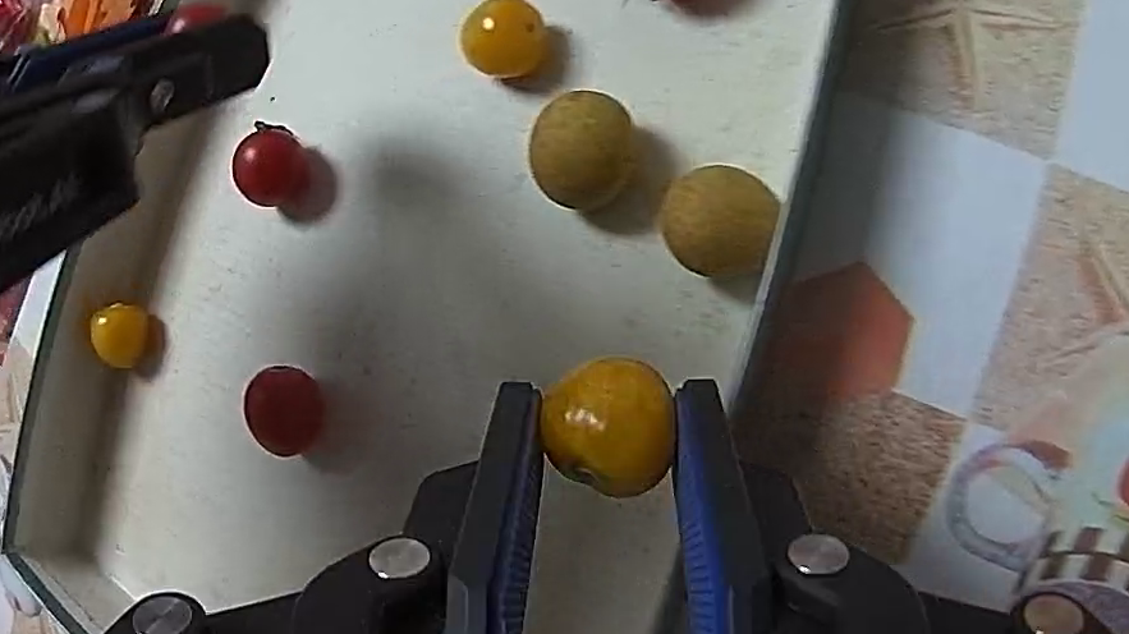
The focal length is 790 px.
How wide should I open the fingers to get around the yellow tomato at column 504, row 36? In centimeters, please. 2.5 centimeters.
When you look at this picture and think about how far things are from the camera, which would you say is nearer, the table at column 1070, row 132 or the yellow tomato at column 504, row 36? The table.
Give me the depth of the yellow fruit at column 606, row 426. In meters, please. 0.111 meters.
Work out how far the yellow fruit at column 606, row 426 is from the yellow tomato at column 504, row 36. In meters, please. 0.115 meters.
